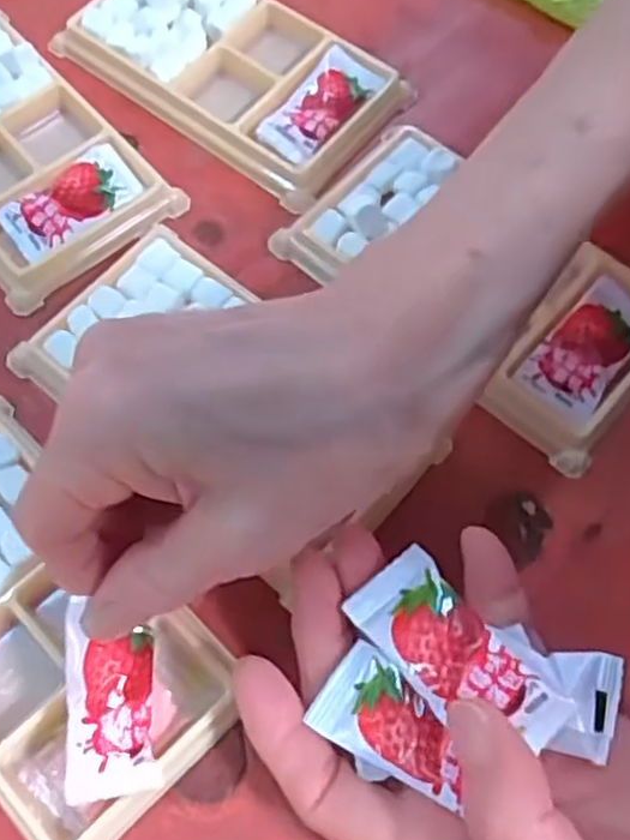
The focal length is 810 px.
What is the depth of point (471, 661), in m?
0.202
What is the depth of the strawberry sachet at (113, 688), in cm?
22.1
